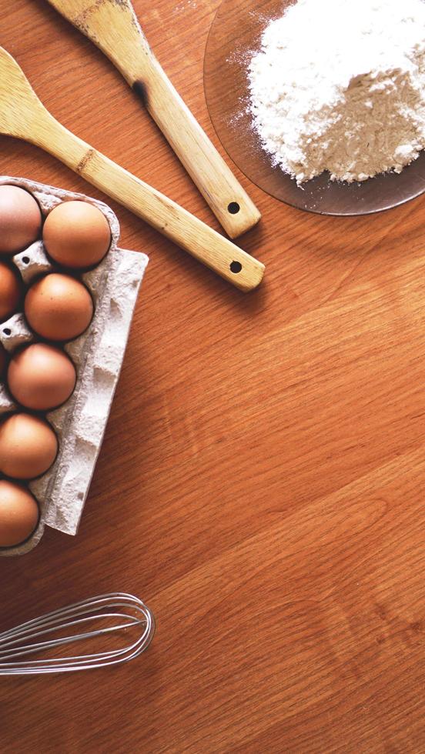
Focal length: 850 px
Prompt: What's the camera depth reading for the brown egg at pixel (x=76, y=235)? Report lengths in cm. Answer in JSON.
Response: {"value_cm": 53.2}

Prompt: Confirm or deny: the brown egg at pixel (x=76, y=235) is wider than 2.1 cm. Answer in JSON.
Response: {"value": true}

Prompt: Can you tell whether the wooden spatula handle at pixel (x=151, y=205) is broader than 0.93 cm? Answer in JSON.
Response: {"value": true}

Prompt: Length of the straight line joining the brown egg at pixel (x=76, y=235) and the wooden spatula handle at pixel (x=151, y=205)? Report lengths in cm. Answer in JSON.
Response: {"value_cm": 9.4}

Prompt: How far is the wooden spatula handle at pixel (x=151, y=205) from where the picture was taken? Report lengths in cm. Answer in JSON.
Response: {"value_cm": 60.9}

